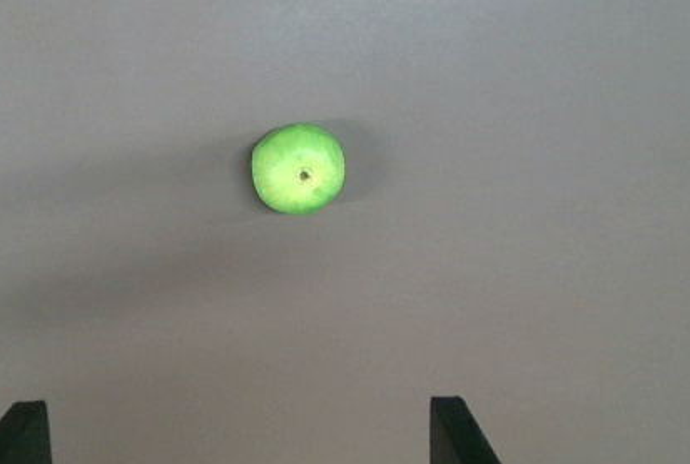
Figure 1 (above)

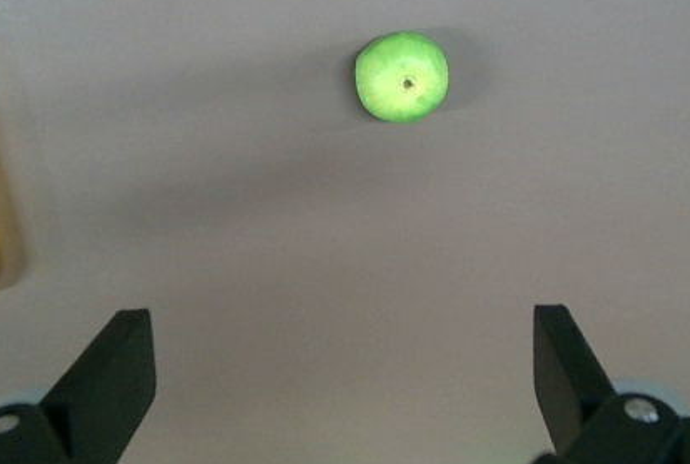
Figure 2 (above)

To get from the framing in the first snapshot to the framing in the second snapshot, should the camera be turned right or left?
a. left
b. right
a.

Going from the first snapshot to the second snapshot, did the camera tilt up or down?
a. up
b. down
b.

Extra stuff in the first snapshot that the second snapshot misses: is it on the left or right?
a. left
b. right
b.

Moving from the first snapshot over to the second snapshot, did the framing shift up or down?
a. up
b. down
b.

